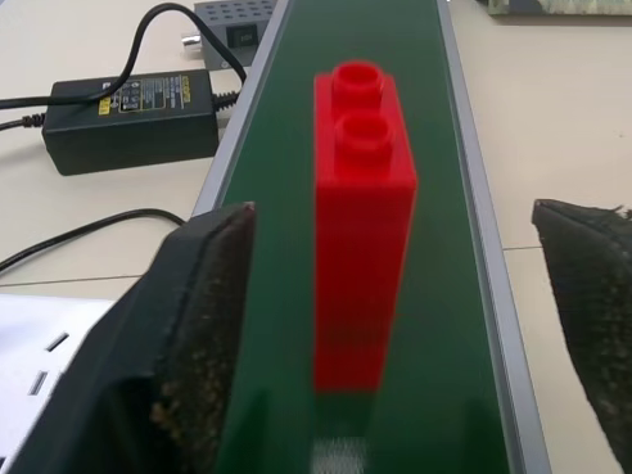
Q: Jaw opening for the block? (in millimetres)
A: around 16 millimeters
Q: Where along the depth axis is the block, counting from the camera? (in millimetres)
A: around 86 millimeters
